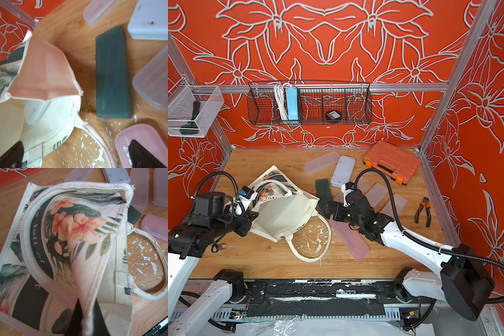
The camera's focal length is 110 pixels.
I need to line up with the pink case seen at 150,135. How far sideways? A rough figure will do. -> right 121 millimetres
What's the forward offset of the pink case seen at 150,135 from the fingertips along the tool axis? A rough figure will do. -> roughly 62 millimetres
